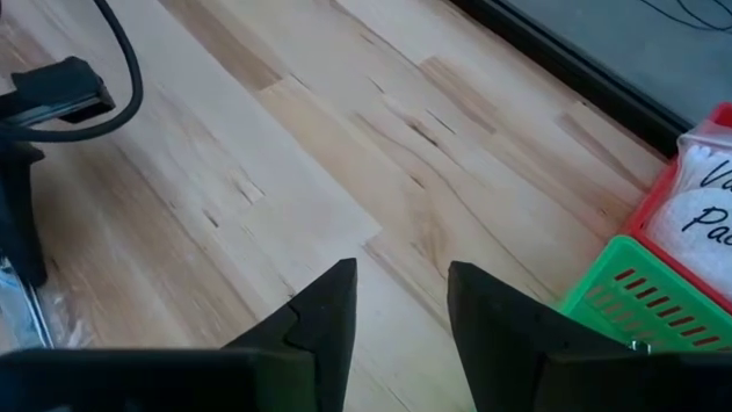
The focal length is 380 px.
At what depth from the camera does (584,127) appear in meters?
0.319

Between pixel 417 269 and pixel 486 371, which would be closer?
pixel 486 371

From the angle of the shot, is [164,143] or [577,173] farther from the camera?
[577,173]

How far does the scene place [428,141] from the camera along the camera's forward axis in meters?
0.294

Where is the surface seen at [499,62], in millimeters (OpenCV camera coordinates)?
(122, -131, 345)

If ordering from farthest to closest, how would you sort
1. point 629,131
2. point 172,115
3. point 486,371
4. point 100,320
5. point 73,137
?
point 629,131, point 172,115, point 73,137, point 100,320, point 486,371

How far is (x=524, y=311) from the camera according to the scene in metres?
0.072

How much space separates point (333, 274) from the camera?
0.092m

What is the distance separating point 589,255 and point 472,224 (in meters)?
0.085

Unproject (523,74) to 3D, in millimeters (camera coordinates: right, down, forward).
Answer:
(143, -118, 341)

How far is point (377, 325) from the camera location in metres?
0.224

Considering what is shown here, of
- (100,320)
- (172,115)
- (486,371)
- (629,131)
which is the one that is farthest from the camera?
(629,131)

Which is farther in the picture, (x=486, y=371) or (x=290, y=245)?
(x=290, y=245)

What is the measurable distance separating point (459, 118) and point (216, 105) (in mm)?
192

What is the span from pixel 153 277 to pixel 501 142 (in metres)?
0.264

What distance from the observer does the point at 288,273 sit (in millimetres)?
234

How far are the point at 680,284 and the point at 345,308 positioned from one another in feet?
0.668

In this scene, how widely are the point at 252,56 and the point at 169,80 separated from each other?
0.068 m

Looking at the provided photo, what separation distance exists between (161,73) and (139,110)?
0.129 feet

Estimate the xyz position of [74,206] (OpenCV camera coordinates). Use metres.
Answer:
(-0.186, 0.000, 0.239)

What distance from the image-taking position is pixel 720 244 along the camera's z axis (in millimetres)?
200

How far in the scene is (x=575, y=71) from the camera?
0.331m

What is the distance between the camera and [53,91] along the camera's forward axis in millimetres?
195
